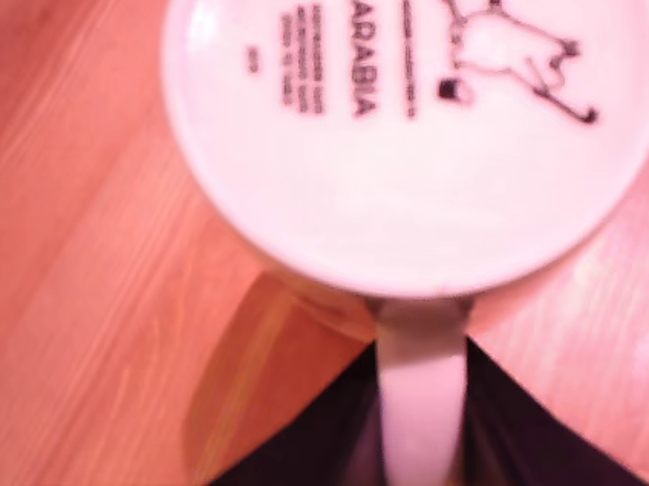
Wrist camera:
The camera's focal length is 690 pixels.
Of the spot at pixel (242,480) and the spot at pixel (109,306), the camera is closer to the spot at pixel (242,480).
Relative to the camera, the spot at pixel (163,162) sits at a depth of thirty centimetres.
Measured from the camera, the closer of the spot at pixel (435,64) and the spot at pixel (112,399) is the spot at pixel (435,64).
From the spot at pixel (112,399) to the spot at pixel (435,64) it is twenty-one centimetres.
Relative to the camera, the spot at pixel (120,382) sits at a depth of twenty-seven centimetres.
